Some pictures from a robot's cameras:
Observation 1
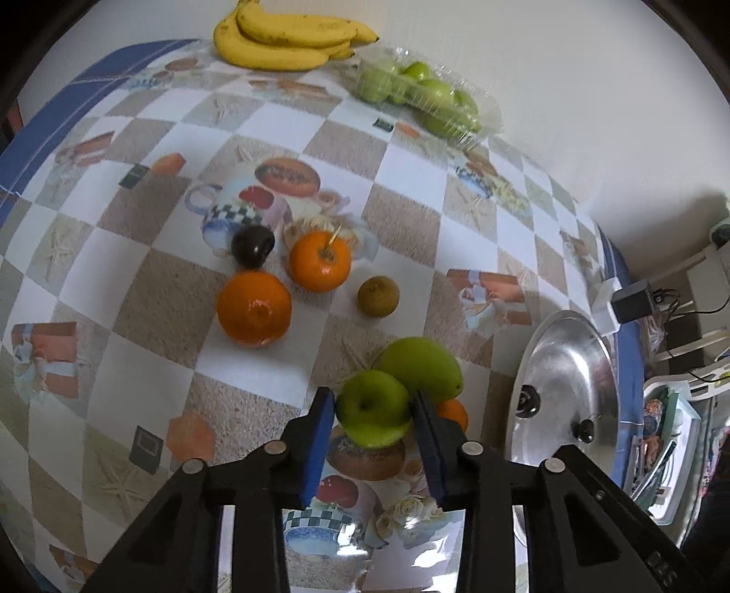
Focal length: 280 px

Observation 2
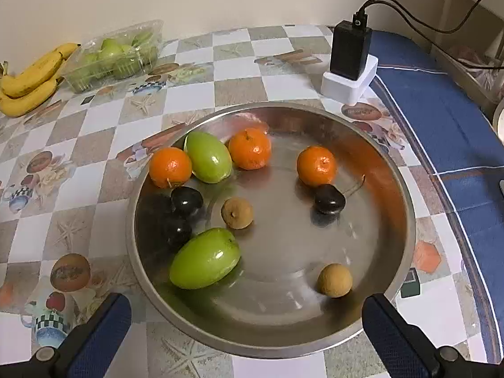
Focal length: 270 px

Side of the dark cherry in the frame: right.
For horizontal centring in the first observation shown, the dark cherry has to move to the right.
